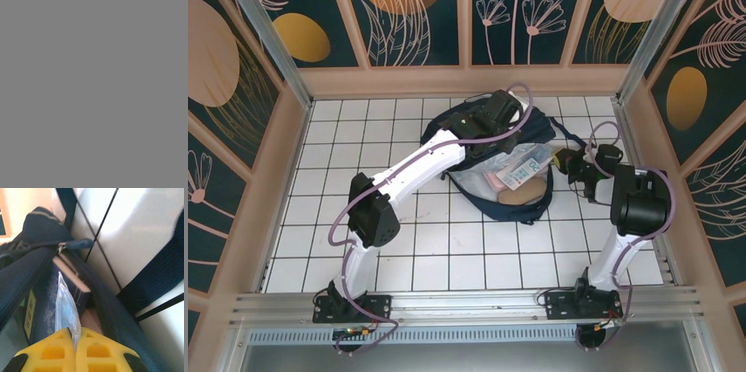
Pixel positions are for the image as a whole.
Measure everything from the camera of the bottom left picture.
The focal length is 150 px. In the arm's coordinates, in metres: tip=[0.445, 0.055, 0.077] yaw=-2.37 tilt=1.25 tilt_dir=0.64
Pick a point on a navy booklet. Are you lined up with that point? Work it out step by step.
Navy booklet: at (43, 303)
Where the gripper would land if lowered straight down: (119, 326)
Offset right in the image ≈ -0.108 m
Offset up in the image ≈ -0.028 m (measured parallel to the ground, though from here the point appears above the landing spot)
Image right, in the arm's axes = (cos(yaw), sin(yaw)) = (cos(-2.37), sin(-2.37)) = (-0.717, -0.697)
Image up, in the arm's axes = (-sin(yaw), cos(yaw)) = (0.697, -0.717)
Move = offset right × image right + offset up × image up = -0.108 × (-0.717, -0.697) + (-0.028) × (0.697, -0.717) = (0.058, 0.095) m
Goal = tip + move = (0.445, 0.055) + (0.058, 0.095) = (0.503, 0.150) m
Distance to move = √(0.058² + 0.095²) = 0.111 m
Lined up (within 0.02 m)? 0.111 ≥ 0.02, so no
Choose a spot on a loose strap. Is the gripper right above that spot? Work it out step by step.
Loose strap: at (164, 276)
Where the gripper would land if lowered straight down: (119, 326)
Offset right in the image ≈ 0.002 m
Offset up in the image ≈ 0.033 m
Image right, in the arm's axes = (cos(yaw), sin(yaw)) = (cos(-2.37), sin(-2.37)) = (-0.717, -0.697)
Image up, in the arm's axes = (-sin(yaw), cos(yaw)) = (0.697, -0.717)
Move = offset right × image right + offset up × image up = 0.002 × (-0.717, -0.697) + 0.033 × (0.697, -0.717) = (0.022, -0.025) m
Goal = tip + move = (0.445, 0.055) + (0.022, -0.025) = (0.467, 0.030) m
Distance to move = √(0.022² + (-0.025)²) = 0.033 m
Lined up (within 0.02 m)? 0.033 ≥ 0.02, so no
